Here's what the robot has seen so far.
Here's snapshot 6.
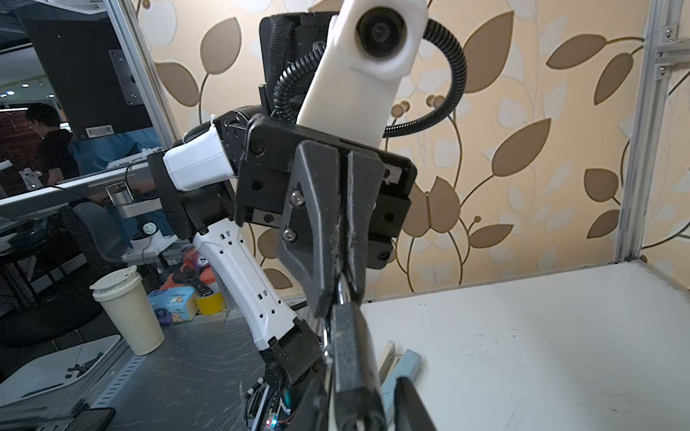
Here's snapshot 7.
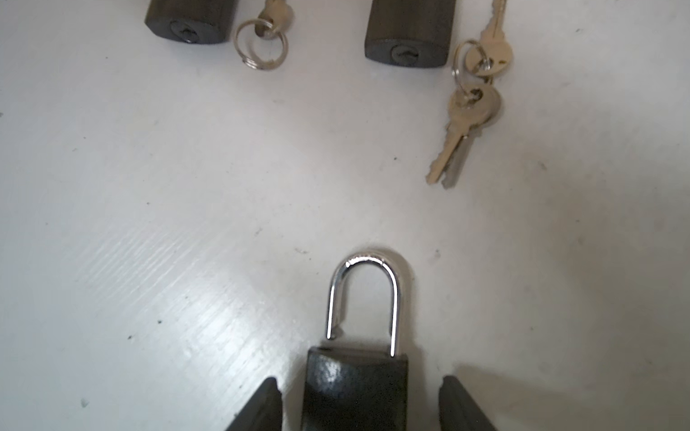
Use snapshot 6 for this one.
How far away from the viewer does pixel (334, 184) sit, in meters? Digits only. 0.142
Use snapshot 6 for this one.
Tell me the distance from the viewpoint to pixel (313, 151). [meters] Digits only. 0.151
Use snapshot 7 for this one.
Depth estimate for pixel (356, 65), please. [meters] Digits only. 0.125
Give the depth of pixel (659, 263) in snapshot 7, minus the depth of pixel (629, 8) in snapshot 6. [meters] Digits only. -0.473
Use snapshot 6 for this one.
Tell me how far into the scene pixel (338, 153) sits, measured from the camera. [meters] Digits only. 0.156
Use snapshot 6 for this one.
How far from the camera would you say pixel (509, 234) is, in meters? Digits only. 0.747
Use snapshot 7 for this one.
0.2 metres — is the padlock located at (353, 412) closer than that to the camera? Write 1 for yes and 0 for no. 1
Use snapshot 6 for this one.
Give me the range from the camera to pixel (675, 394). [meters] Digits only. 0.409
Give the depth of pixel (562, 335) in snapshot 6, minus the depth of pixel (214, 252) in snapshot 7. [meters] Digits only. 0.425
